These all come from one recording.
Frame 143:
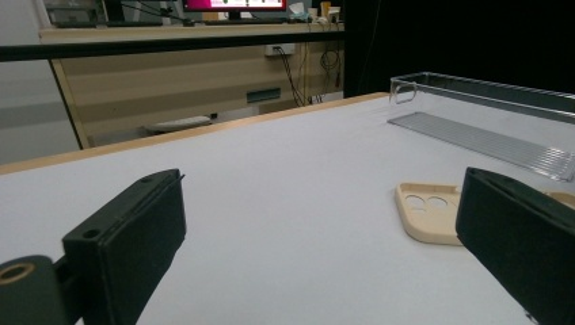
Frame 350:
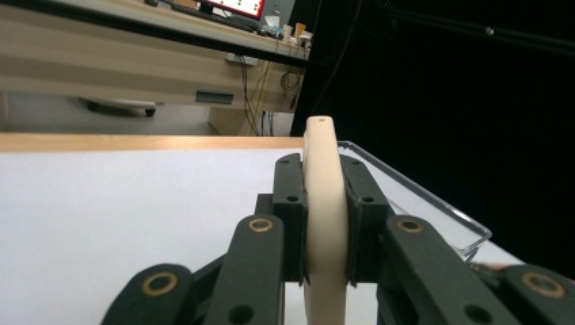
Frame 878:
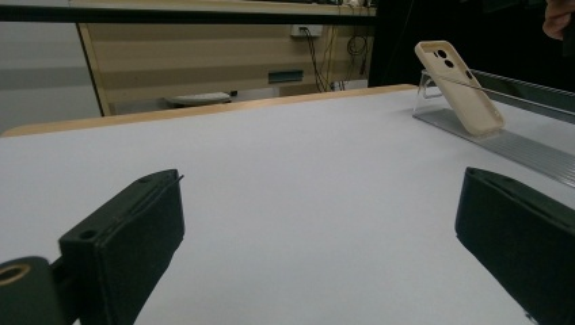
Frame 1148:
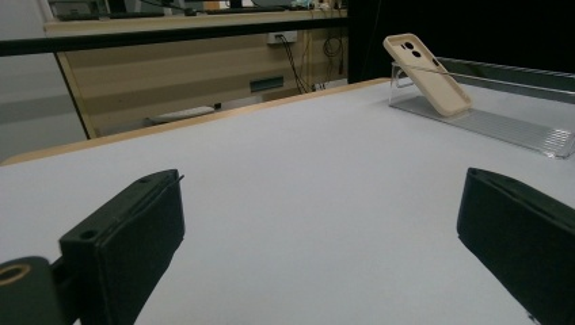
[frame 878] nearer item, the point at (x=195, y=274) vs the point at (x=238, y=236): The point at (x=195, y=274)
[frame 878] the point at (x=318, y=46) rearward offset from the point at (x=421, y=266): 1.41 meters
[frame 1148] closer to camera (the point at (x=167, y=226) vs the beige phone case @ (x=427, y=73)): The point at (x=167, y=226)
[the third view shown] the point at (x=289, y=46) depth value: 1.55 meters
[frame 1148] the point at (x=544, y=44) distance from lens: 1.01 meters
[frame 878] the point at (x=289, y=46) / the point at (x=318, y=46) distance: 0.17 meters
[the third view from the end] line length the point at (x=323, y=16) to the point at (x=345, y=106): 0.44 meters
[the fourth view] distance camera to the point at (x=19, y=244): 0.24 meters
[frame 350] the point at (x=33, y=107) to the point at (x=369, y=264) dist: 2.21 meters
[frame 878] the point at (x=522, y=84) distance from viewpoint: 0.40 meters
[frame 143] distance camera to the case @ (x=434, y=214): 0.27 meters
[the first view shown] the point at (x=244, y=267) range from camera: 0.22 meters
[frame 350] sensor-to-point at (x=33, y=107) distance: 1.68 meters
